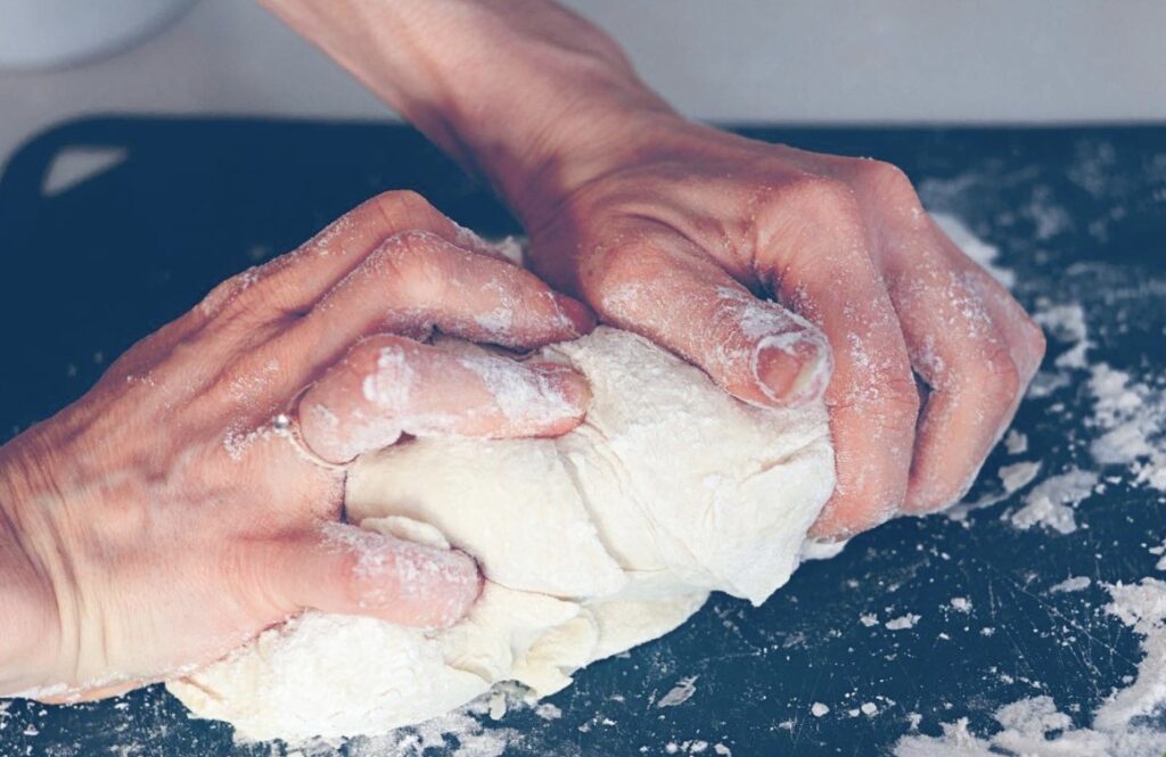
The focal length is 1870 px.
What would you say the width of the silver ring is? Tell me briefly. In reality, the silver ring is 2.0 cm wide.
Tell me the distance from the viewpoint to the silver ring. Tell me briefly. The silver ring appears at a camera distance of 52.5 cm.
